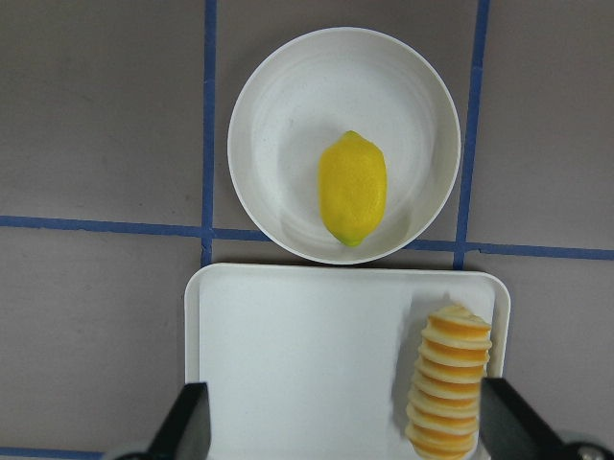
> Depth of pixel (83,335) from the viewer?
approx. 17.0 inches
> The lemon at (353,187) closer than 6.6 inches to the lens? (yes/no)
no
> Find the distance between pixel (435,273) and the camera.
approx. 16.3 inches
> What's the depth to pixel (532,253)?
approx. 16.5 inches
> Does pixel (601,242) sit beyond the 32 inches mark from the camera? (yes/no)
no
